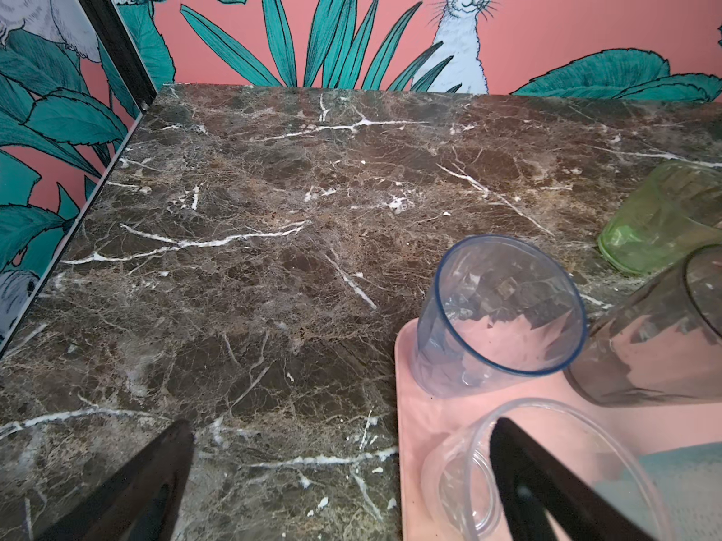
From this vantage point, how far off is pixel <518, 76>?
Approximately 52.4 centimeters.

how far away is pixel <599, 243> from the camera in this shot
It's about 38.6 centimeters away.

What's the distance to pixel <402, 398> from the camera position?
28.4 centimeters, roughly.

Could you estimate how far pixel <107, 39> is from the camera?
I'd say 43.3 centimeters.

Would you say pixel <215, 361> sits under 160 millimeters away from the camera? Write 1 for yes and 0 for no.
0

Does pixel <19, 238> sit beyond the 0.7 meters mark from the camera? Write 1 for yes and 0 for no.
0

